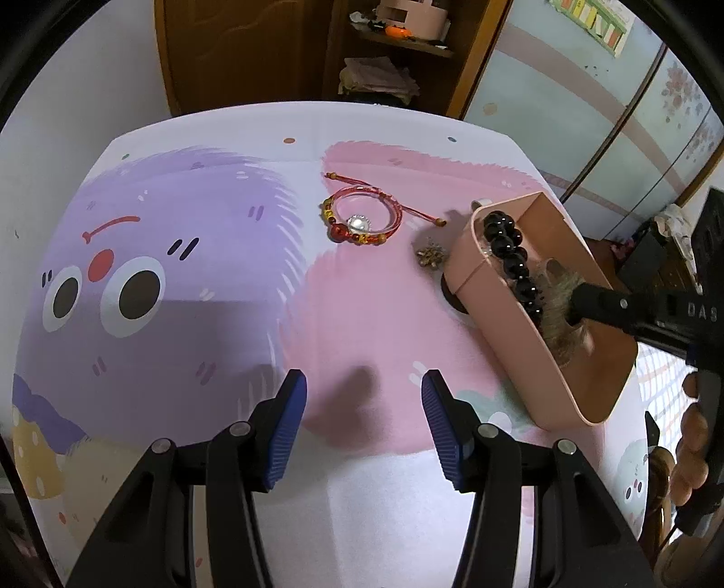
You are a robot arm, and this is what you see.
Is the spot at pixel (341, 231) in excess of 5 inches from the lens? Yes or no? yes
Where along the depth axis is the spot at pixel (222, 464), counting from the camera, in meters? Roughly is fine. Maybe 0.06 meters.
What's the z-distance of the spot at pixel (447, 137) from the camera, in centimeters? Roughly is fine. 32 centimeters, roughly.
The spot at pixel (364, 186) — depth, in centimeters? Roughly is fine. It's about 23 centimeters away.
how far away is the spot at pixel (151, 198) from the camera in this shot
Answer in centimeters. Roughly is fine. About 20 centimeters.
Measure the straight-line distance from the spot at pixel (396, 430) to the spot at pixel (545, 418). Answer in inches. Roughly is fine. Somewhere around 4 inches.
